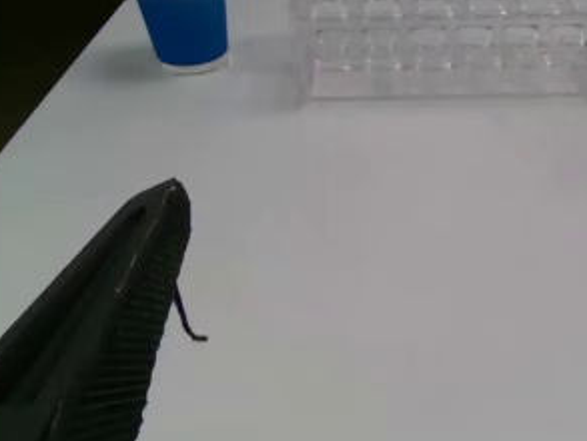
I'd like the distance from the camera to the point at <545, 53>. In centimetres, please.
Its depth is about 44.9 centimetres.
So how far away from us is the point at <283, 411> in this picture? In centimetres, please.
Somewhere near 28.8 centimetres.
depth check: the point at <273, 27> vs the point at <575, 221>, which is farther
The point at <273, 27>, it's more distant.
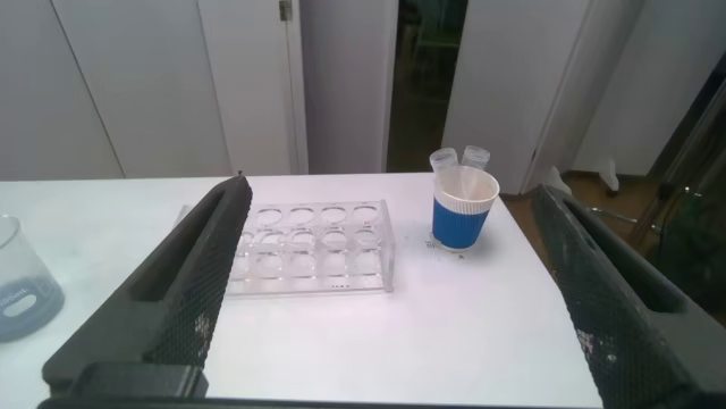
I'd like the distance from the camera to the blue-banded cup at <465, 209>. In centimetres, please.
Its depth is about 42.2 centimetres.
So how far away from us is the point at <404, 57> in this picture? In centimetres, please.
Somewhere near 239.2 centimetres.
depth check: the point at <75, 119> vs the point at <328, 184>, which is farther
The point at <75, 119>, it's more distant.
